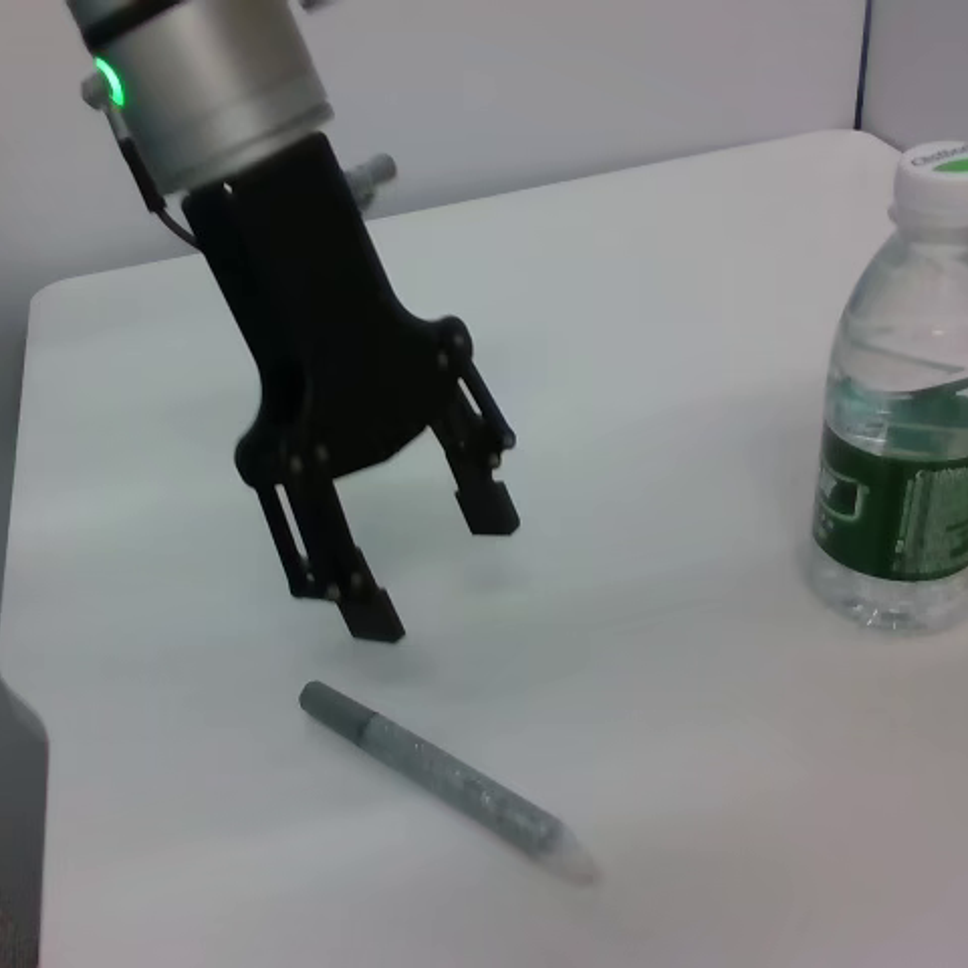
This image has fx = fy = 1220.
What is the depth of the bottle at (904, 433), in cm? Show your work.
True size ≈ 17.6 cm
Opposite edges: (889, 627), (927, 147)
Size in the image = √((927 - 889)² + (627 - 147)²) = 482 px
Depth = focal length × true size / size in the image = 1220 × 17.6 / 482 = 44.5 cm
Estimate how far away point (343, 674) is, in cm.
48.5
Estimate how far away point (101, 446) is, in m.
0.652
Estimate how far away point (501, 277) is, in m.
0.759
